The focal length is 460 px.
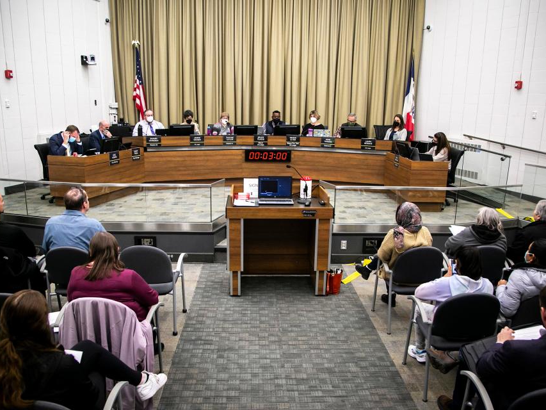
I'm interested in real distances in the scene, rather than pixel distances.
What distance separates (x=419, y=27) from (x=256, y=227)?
28.5 feet

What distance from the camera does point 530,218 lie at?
583 centimetres

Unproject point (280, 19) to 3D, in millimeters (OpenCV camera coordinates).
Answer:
(189, -4557, 11389)

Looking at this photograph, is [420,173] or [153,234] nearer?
[153,234]

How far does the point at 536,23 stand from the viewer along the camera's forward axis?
7.70m

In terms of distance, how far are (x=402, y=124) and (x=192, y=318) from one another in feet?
24.3

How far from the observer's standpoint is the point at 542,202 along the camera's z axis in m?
4.14

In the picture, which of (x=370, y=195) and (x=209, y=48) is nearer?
(x=370, y=195)

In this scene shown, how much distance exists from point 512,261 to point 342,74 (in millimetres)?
7982

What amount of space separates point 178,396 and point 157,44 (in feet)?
32.8

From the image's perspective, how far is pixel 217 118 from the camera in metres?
12.0

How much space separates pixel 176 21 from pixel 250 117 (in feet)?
9.56

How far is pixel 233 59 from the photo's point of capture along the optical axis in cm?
1158

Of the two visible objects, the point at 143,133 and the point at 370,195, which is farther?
the point at 143,133

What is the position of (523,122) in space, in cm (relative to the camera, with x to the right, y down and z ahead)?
(437, -144, 801)

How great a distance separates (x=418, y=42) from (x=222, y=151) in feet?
19.9

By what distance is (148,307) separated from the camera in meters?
3.10

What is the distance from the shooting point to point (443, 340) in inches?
122

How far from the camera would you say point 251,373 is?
3.47 metres

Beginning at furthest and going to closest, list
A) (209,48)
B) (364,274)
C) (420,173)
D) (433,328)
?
(209,48)
(420,173)
(364,274)
(433,328)

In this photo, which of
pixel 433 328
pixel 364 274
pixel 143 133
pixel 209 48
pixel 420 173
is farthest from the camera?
pixel 209 48

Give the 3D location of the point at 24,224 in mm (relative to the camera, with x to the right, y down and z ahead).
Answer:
(-3114, 245, 5850)

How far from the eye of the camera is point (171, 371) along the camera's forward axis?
3.50 metres
